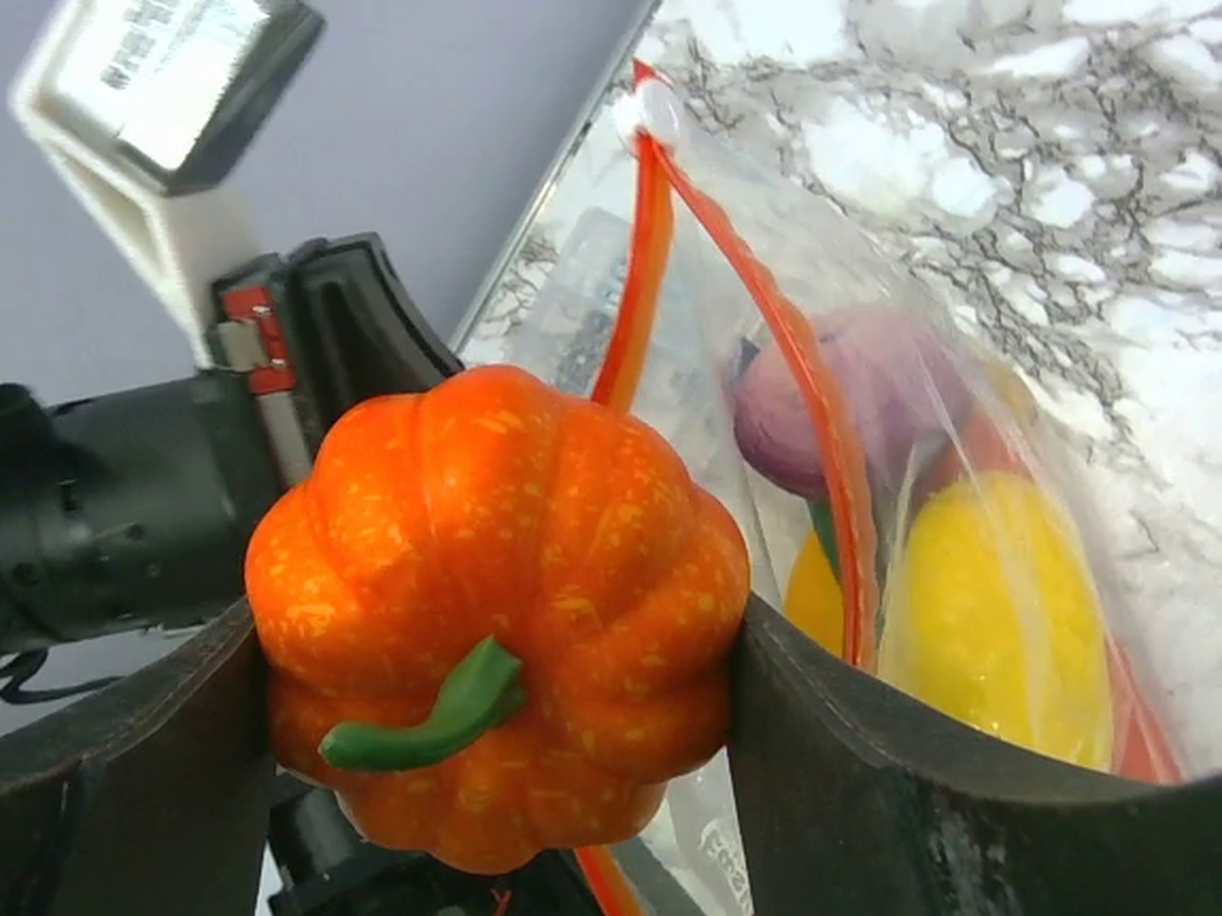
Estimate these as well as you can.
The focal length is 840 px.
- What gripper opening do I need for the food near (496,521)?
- Roughly 6.6 cm
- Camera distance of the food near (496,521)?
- Roughly 10.5 cm
